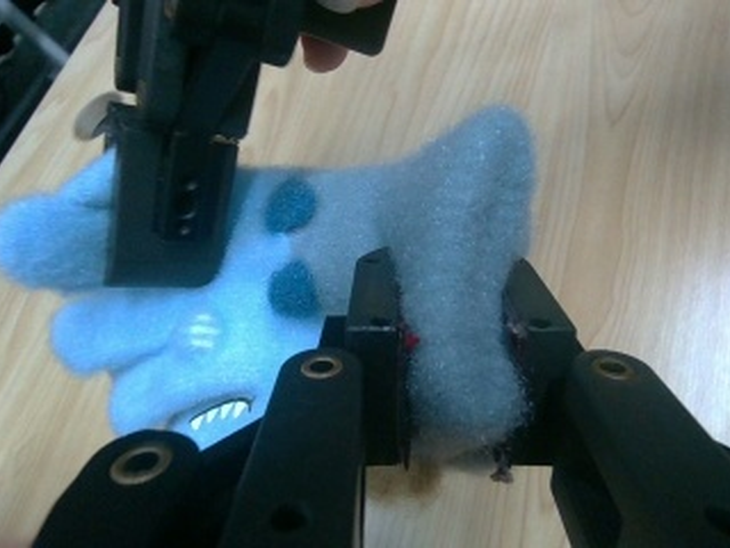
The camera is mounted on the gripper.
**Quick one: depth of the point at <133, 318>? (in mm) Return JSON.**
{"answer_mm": 123}

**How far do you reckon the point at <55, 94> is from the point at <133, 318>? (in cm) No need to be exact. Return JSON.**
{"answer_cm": 43}

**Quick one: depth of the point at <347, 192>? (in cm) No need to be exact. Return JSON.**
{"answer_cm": 11}

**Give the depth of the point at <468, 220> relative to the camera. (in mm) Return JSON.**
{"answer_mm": 86}

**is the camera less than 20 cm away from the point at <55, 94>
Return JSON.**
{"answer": false}

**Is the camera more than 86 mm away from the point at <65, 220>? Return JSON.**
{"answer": true}

